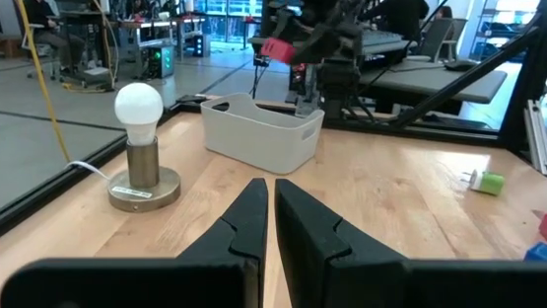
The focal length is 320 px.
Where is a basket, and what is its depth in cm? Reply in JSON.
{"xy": [269, 139], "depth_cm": 49.3}
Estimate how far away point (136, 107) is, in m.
0.384
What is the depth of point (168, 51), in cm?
443.1
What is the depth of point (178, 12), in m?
4.838
